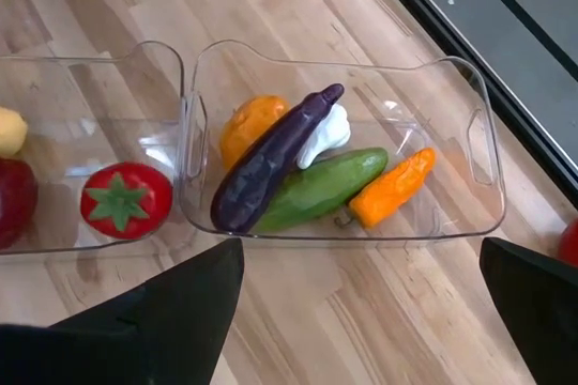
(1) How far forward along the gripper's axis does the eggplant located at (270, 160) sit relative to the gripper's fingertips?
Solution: Around 18.8 cm to go.
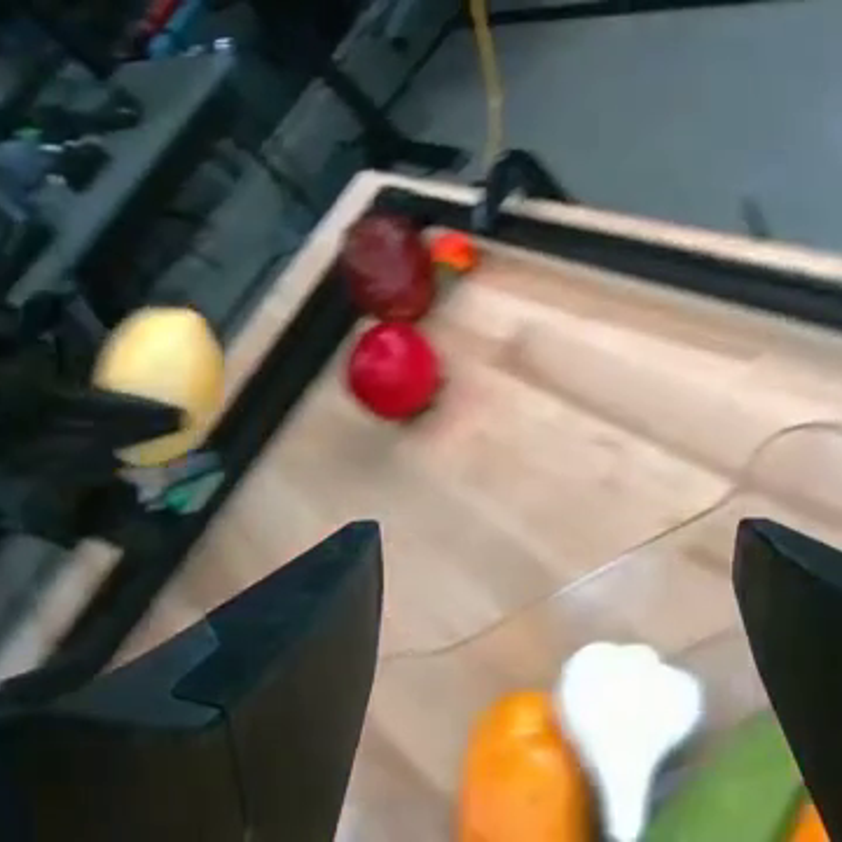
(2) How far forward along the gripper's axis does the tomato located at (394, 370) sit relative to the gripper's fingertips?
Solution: Around 42.0 cm to go.
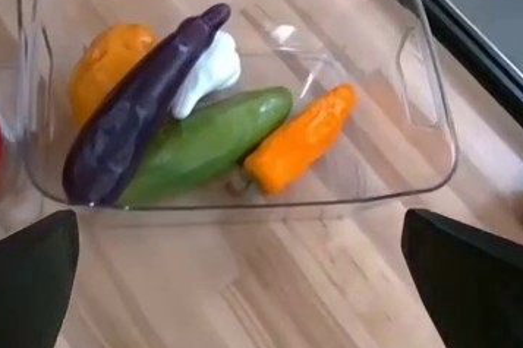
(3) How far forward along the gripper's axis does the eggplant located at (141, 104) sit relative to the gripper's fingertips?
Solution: Around 19.8 cm to go.
